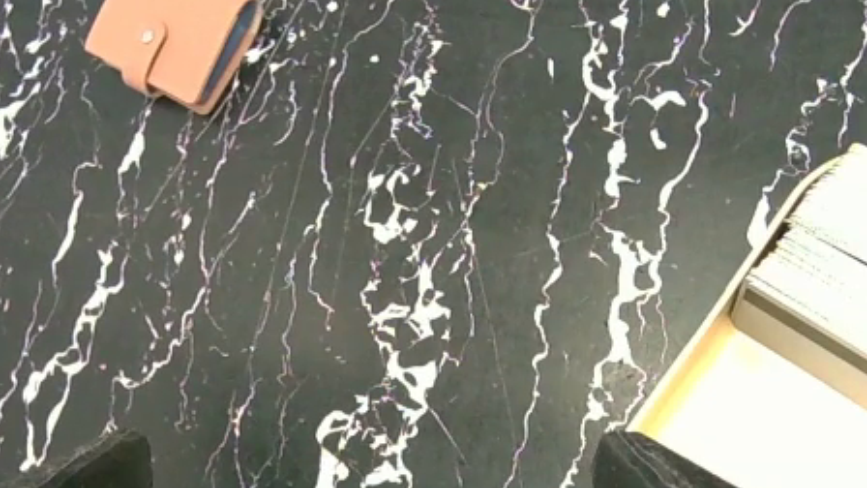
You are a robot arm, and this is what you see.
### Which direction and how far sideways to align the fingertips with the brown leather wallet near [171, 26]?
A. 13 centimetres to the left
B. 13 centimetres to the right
A

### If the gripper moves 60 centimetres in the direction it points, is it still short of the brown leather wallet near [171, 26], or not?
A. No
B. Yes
A

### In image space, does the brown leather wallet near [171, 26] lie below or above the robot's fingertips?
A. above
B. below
A

